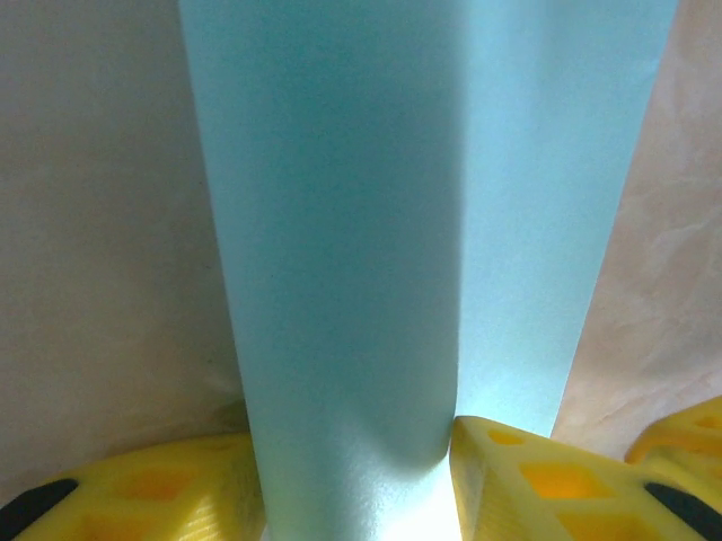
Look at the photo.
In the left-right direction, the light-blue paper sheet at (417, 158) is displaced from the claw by 0.8 cm to the right.
